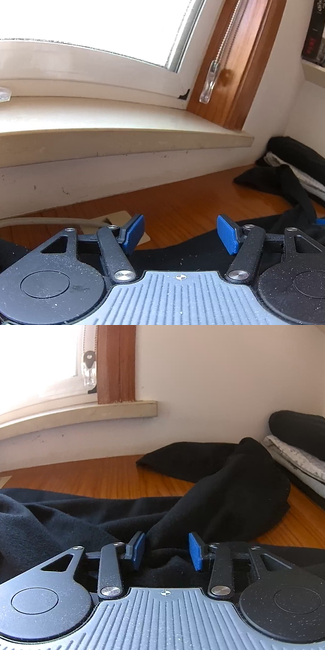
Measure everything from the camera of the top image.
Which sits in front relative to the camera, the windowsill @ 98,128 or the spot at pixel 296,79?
windowsill @ 98,128

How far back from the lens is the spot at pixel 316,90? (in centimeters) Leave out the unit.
65.4

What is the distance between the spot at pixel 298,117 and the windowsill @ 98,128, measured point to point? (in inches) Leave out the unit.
37.5

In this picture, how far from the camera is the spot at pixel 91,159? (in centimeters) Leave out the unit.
21.6

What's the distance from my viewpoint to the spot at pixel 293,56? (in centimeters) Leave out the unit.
46.1

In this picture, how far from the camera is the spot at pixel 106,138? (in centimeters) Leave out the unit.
17.1

